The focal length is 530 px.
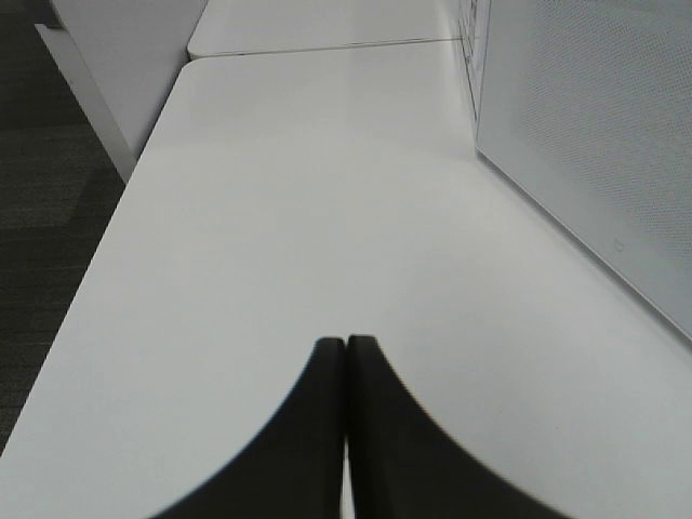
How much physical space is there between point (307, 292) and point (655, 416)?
261 mm

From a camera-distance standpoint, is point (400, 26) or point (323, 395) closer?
point (323, 395)

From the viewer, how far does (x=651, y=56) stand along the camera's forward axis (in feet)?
1.017

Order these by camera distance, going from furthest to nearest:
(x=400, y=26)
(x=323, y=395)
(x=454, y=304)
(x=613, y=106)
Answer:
(x=400, y=26) → (x=454, y=304) → (x=613, y=106) → (x=323, y=395)

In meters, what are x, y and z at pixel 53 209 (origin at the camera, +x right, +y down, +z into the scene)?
(-0.949, -0.088, 1.760)

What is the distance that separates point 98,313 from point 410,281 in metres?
0.263

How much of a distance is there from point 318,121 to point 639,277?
359 mm

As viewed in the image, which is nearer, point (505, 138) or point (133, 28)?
point (505, 138)

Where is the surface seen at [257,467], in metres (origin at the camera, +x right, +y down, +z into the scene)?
(-0.011, 0.030, 0.069)

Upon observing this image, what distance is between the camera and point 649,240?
370 mm

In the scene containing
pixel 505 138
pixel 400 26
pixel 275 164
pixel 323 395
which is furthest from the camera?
pixel 400 26

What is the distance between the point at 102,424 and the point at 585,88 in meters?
0.413

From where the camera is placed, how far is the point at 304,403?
0.087 metres

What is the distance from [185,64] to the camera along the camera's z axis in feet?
2.443

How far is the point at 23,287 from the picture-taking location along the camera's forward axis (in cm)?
154.4

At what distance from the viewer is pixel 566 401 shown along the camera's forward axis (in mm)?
362

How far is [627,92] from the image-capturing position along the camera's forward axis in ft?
1.104

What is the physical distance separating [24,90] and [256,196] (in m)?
2.256

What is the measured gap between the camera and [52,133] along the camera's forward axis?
80.99 inches

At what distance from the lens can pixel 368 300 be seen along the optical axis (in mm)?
433

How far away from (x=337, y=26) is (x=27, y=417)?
0.592m

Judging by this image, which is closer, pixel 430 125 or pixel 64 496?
pixel 64 496

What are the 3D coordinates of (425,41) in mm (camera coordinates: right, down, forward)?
(106, -252, 694)
